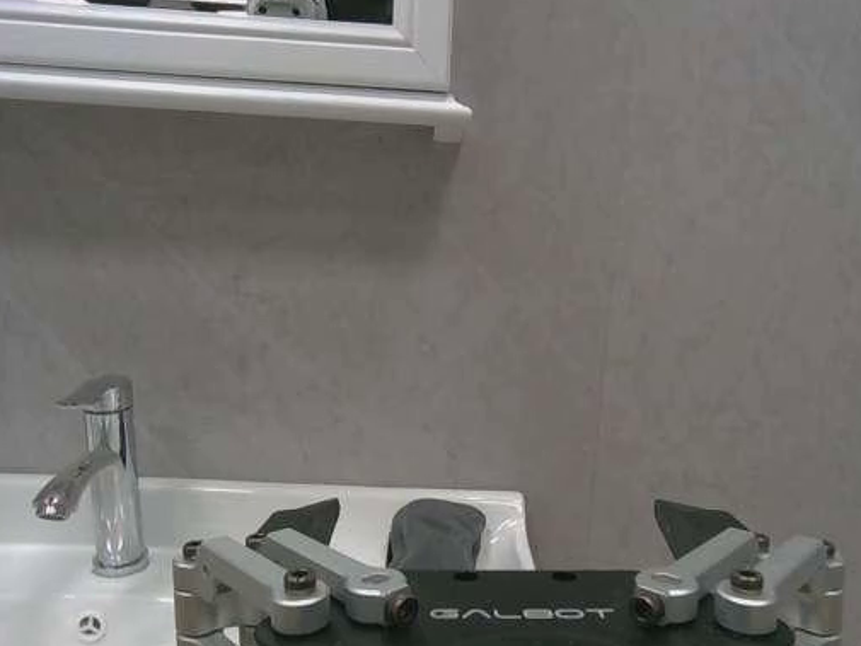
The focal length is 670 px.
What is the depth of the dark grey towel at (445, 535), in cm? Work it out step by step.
Real size ~ 9.1 cm
Endpoints: (389, 535), (483, 535)
Apparent size = 483 - 389 = 94 px
Depth = focal length * real size / apparent size = 670 * 9.1 / 94 = 64.9 cm
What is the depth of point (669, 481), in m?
0.738
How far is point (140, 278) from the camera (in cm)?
66.9
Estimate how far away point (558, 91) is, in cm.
66.0
